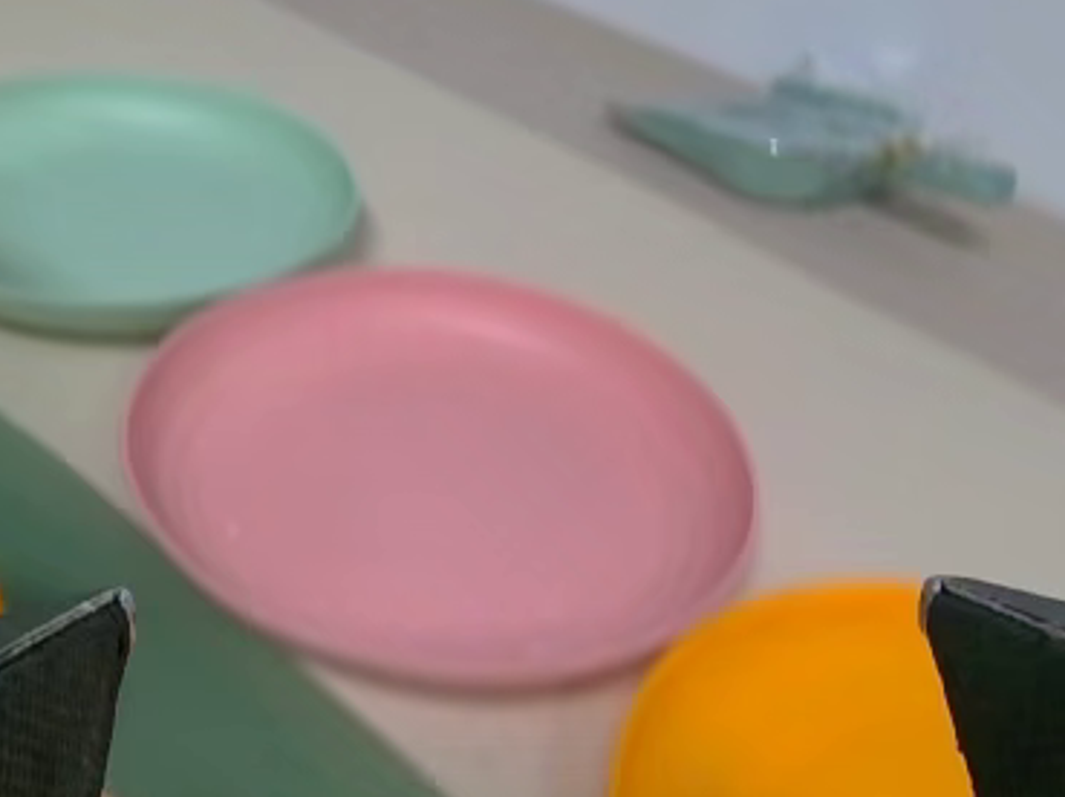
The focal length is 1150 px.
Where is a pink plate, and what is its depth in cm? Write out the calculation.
Pixel: (440, 475)
Endpoints: (132, 415), (749, 538)
Size in pixels = sqrt((749 - 132)^2 + (538 - 415)^2) = 629 px
True size ≈ 19.5 cm
Depth = focal length * true size / size in pixels = 1150 * 19.5 / 629 = 35.7 cm
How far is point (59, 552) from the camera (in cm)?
32.2
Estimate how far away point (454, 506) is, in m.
0.357
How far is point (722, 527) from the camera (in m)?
0.354
